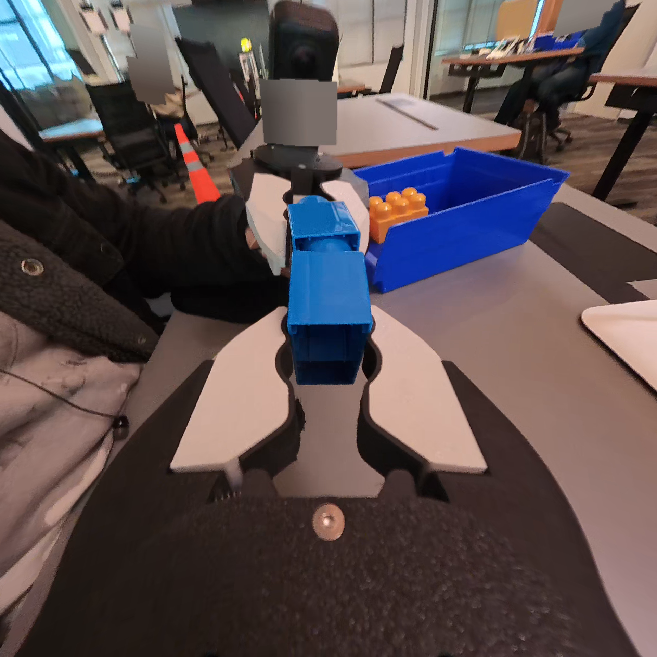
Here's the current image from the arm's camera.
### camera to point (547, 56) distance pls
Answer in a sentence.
The distance from the camera to point (547, 56) is 7.5 feet.

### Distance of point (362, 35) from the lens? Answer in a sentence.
In this image, the depth of point (362, 35) is roughly 16.3 feet.

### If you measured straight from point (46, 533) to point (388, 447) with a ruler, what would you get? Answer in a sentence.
distance from point (46, 533) to point (388, 447) is roughly 0.9 feet

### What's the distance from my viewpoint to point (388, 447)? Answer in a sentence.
In this image, the depth of point (388, 447) is roughly 0.2 feet.

